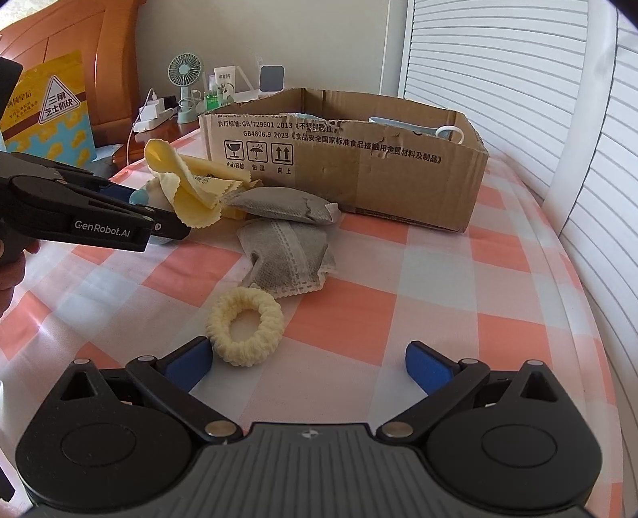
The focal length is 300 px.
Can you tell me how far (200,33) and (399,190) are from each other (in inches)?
37.64

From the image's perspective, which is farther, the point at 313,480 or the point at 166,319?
the point at 166,319

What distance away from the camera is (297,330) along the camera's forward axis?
0.536 feet

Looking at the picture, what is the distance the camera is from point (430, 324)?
0.169m

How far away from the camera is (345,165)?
23.4cm

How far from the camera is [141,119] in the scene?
2.248ft

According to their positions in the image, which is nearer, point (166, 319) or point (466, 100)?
point (166, 319)

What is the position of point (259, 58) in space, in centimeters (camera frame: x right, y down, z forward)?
(-18.8, -66.7, 81.6)

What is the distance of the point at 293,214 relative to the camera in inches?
8.12

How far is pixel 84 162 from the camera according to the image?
577mm

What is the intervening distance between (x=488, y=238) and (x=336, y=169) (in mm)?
150

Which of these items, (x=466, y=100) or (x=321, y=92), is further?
(x=466, y=100)

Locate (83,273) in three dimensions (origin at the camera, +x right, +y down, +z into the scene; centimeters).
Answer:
(-19.2, 0.9, 18.8)

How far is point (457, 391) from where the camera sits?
69mm

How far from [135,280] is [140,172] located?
0.212 m

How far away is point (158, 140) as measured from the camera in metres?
0.164

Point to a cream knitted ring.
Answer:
(245, 326)

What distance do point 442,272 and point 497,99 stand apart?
1.546ft
